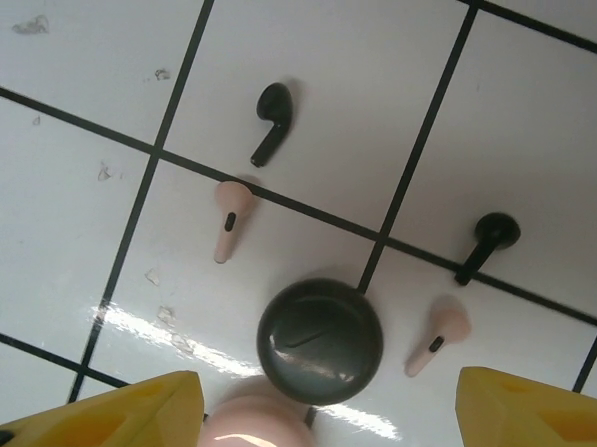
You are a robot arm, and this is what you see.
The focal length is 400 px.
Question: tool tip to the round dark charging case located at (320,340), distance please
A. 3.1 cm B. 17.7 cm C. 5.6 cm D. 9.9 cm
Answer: C. 5.6 cm

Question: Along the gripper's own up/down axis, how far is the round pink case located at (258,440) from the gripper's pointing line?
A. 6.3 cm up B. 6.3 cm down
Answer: B. 6.3 cm down

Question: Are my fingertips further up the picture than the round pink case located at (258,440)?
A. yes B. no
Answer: A. yes

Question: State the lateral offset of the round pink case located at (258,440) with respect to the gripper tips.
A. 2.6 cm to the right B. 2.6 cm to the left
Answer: B. 2.6 cm to the left

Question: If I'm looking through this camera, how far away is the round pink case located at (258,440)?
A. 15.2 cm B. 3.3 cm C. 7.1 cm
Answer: A. 15.2 cm

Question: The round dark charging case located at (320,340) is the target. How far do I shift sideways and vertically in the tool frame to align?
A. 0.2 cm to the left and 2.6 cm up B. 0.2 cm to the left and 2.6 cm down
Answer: B. 0.2 cm to the left and 2.6 cm down

